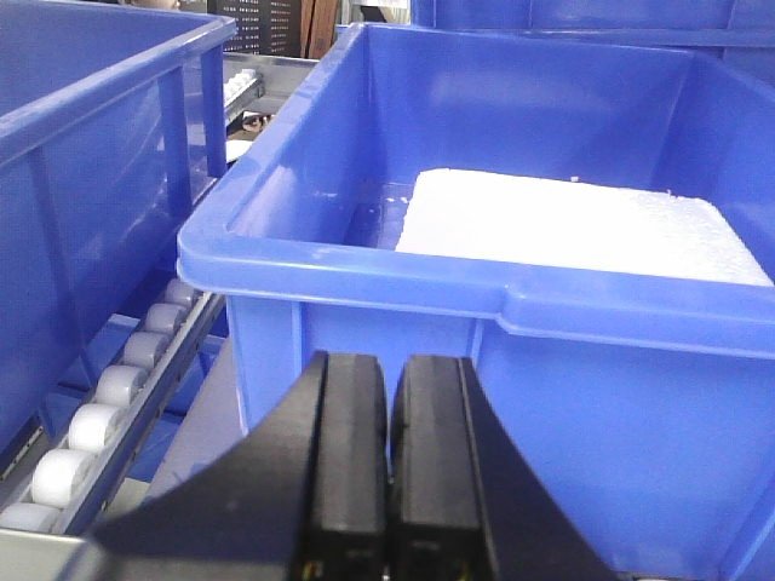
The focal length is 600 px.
I'm trying to figure out if the white block at x=61, y=472 or the blue crate at x=114, y=133 is closer to the camera. Which?
The white block
